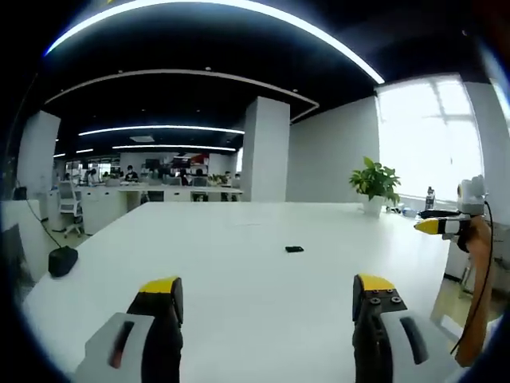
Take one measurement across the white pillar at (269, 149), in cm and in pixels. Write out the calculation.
Actual span: about 95.4 cm
Edges: (244, 148), (287, 150)
Span in the image = sqrt((287 - 244)^2 + (150 - 148)^2) = 43 px
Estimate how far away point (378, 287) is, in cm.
7.3
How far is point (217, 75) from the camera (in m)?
2.28
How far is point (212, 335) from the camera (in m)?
0.12
